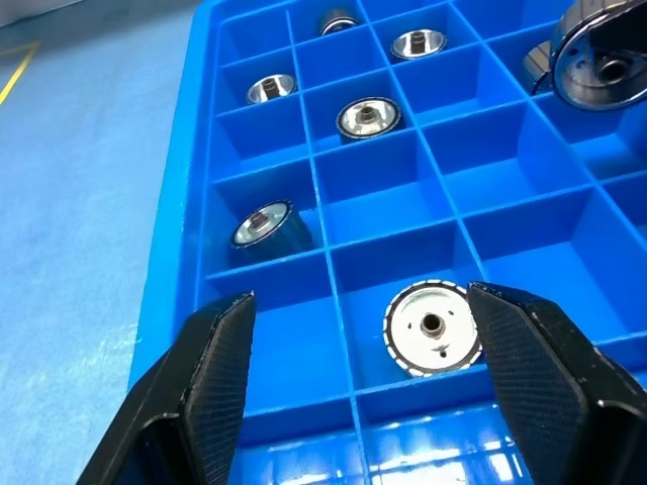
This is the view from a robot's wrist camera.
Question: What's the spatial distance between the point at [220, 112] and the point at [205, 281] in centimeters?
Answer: 13.3

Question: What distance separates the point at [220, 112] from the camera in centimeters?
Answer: 25.0

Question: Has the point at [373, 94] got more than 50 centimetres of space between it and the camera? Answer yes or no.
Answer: no

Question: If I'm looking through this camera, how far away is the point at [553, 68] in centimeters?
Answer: 13.4

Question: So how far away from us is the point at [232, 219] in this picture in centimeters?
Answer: 20.9

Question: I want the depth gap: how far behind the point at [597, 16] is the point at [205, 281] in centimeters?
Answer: 4.3

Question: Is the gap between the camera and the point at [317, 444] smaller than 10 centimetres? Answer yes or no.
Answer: no

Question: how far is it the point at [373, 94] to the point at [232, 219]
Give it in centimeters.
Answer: 11.3

